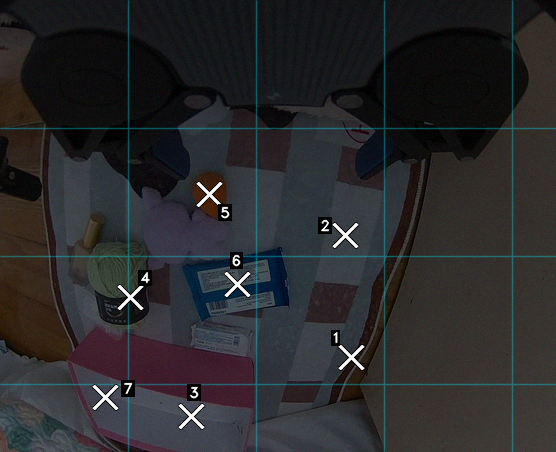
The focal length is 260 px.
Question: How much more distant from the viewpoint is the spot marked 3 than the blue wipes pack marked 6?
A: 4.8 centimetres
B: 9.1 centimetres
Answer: B

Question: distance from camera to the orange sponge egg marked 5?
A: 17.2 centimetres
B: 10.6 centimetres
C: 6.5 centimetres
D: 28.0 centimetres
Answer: D

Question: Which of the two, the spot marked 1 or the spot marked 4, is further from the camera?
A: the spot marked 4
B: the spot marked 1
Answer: B

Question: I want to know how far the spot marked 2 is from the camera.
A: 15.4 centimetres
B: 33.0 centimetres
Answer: B

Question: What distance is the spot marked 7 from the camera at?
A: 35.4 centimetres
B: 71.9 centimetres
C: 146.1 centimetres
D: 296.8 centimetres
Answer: A

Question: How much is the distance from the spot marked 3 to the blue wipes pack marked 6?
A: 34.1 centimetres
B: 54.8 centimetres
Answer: A

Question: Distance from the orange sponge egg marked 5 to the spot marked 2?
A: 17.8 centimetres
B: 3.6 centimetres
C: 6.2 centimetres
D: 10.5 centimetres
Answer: A

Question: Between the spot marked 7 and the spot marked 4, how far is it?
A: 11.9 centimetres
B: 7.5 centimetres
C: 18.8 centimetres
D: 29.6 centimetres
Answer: D

